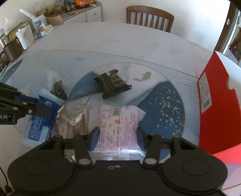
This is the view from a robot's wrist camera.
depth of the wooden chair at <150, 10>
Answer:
75.2 centimetres
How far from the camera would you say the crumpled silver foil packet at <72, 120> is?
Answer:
15.1 centimetres
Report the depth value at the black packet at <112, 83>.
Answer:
20.3 centimetres
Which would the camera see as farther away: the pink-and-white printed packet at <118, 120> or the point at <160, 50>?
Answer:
the point at <160, 50>
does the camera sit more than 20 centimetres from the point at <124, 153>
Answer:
no
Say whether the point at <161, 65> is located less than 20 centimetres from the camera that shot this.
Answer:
no
